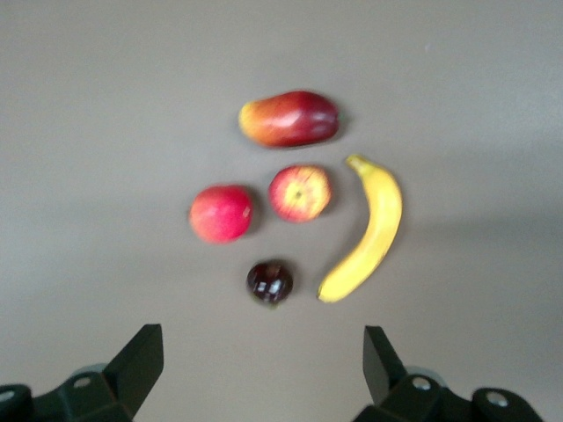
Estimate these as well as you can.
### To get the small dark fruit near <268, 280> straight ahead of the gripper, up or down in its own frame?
down

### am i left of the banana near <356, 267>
Yes

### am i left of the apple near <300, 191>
Yes

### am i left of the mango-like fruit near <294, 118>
Yes

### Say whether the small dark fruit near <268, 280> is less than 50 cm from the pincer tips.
Yes

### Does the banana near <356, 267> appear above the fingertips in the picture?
Yes

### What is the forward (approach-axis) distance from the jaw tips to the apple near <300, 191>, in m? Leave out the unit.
0.234

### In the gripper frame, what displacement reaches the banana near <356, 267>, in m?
0.099 right, then 0.025 down, then 0.254 forward

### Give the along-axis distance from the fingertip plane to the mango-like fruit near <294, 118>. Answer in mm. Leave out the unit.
235

